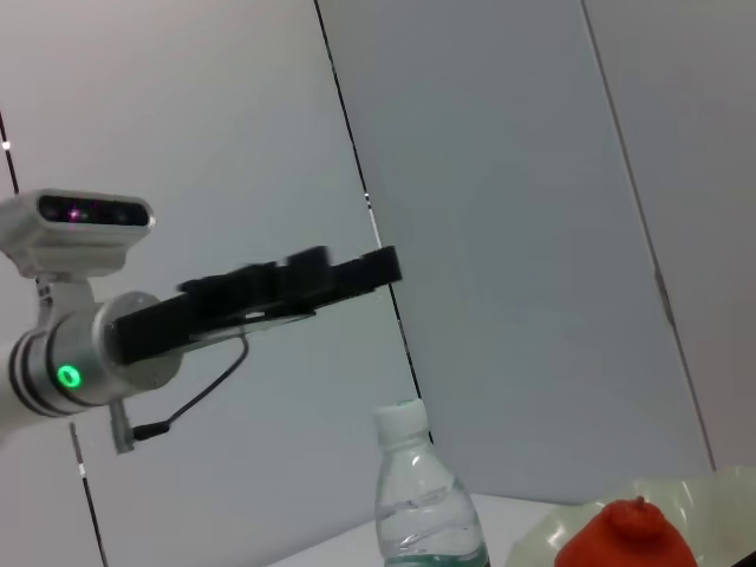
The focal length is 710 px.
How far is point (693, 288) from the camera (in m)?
0.581
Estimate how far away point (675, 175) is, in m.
0.575
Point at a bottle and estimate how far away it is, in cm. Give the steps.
Position in the image: (427, 516)
Edge pixels: (375, 498), (459, 481)
Size in pixels = √((459 − 375)² + (498 − 481)²) = 86 px
Physical size ≈ 5.0 cm
Distance = focal length × physical size ÷ size in pixels = 710 × 5.0 ÷ 86 = 41.3 cm
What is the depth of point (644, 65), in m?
0.581
